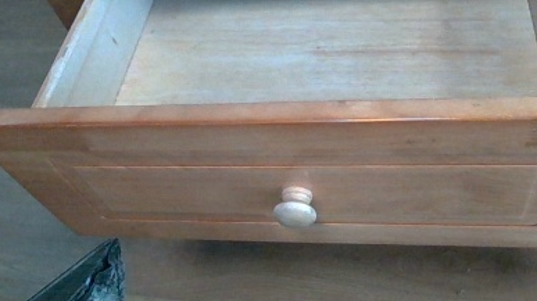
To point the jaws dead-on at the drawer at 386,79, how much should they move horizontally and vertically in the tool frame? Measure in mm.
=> Right: 61 millimeters and down: 107 millimeters
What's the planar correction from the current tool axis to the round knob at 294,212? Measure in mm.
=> Left: 8 millimeters and down: 130 millimeters
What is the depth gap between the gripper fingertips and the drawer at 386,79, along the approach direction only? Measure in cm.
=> 30.4 centimeters
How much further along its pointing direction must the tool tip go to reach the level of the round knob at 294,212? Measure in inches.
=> 6.8 inches
